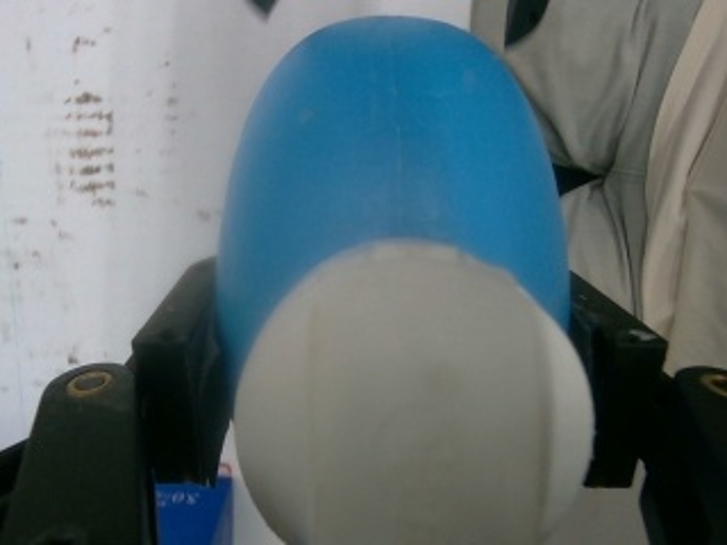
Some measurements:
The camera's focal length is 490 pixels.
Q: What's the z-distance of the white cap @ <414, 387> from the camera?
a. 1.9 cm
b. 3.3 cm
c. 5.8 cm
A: c
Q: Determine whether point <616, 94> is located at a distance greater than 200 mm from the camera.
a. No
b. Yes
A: b
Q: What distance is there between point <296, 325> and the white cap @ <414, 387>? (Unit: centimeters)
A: 1.6 cm
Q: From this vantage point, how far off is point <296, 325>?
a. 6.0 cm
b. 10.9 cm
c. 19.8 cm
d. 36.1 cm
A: a
